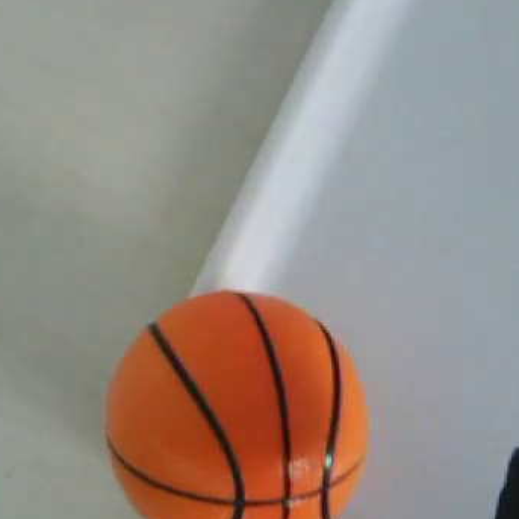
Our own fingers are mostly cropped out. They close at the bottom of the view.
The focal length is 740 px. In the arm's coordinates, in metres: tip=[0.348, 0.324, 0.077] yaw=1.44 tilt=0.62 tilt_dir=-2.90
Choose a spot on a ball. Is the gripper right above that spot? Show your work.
Ball: pixel (236, 425)
Spot straight below the gripper: (243, 495)
Offset right in the picture ≈ -0.001 m
Offset up in the picture ≈ 0.013 m
Picture right, in the arm's axes = (cos(yaw), sin(yaw)) = (cos(1.44), sin(1.44)) = (0.130, 0.991)
Picture up, in the arm's axes = (-sin(yaw), cos(yaw)) = (-0.991, 0.130)
Move = offset right * picture right + offset up * picture up = -0.001 * (0.130, 0.991) + 0.013 * (-0.991, 0.130) = (-0.013, 0.001) m
New position = tip + move = (0.348, 0.324) + (-0.013, 0.001) = (0.335, 0.325) m
Length of the move = sqrt((-0.013)^2 + 0.001^2) = 0.013 m
Lined up (within 0.02 m)? 0.013 < 0.02, so yes
